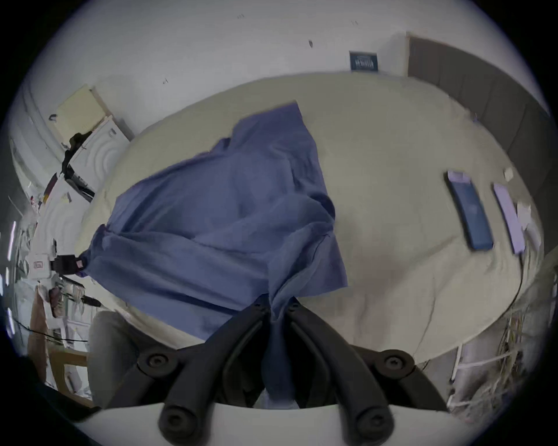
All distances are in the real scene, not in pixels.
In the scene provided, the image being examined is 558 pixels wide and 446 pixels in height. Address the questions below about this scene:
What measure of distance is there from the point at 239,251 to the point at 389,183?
0.238 m

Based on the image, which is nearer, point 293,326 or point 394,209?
point 293,326

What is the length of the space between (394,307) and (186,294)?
0.839 ft

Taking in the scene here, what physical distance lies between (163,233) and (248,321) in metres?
0.255

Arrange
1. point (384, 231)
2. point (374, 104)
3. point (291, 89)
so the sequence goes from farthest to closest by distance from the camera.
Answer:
point (291, 89) → point (374, 104) → point (384, 231)

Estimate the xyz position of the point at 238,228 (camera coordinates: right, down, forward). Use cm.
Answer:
(-5.4, 0.7, 21.3)

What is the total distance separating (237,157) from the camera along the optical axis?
28.6cm

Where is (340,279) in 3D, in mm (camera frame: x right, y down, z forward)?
(66, 61, 164)

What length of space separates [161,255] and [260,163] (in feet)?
0.730

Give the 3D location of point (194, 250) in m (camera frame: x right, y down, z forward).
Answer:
(-0.121, 0.039, 0.214)

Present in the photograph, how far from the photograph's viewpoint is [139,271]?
8.20 inches

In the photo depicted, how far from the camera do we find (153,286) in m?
0.196

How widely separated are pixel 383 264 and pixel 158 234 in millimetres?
347

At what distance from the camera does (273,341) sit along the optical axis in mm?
79

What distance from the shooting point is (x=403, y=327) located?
0.397 ft

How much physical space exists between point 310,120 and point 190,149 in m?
0.325

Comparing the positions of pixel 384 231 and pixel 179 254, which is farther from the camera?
pixel 179 254

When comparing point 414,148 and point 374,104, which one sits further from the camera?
point 374,104

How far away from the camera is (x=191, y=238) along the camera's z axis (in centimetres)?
22.9

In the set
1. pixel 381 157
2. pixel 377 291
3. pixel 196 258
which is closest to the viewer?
pixel 377 291

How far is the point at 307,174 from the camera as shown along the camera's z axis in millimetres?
235

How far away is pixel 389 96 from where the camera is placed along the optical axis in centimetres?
34.9

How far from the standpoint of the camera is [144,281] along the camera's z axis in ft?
0.657
